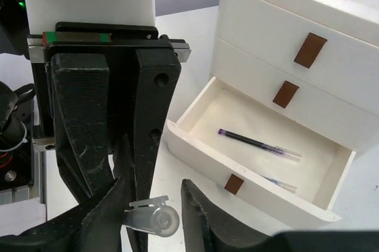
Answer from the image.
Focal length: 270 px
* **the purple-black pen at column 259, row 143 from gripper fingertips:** 35.1 centimeters
